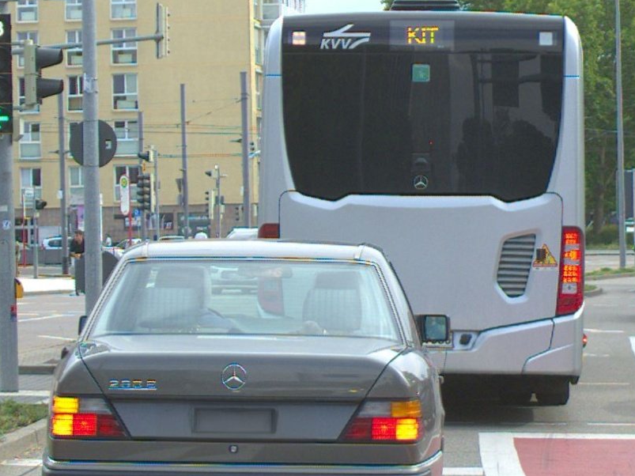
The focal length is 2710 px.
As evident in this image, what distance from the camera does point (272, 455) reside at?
34.3 ft

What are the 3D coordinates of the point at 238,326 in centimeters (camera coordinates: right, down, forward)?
(-37, 41, 1263)

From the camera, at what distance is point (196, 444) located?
10.5 m

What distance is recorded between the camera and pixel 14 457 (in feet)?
54.7

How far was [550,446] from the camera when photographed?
18.9 meters

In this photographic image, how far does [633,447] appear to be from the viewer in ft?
62.2

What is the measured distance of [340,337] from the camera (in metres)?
11.2

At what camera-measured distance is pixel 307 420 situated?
10478 mm

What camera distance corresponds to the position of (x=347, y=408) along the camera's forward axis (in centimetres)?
1045

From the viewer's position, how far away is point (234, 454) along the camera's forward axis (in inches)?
411

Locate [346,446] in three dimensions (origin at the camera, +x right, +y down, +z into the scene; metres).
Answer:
(0.11, 0.80, 10.48)

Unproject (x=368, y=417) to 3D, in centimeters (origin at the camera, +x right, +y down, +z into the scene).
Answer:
(19, 69, 1047)
